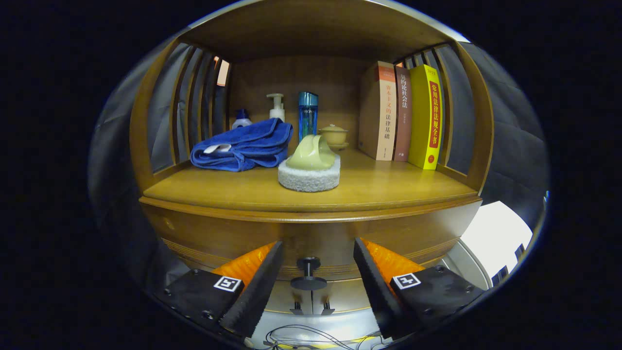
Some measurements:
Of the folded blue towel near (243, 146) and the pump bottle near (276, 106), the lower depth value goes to the folded blue towel.
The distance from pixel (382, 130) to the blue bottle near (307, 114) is 20.3 cm.
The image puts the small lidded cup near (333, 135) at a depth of 39.3 cm.
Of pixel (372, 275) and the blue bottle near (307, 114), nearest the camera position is pixel (372, 275).
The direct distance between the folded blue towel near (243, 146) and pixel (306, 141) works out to 11.9 cm.
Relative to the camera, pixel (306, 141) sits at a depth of 19.2 cm.
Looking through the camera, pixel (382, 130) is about 30.8 cm away.
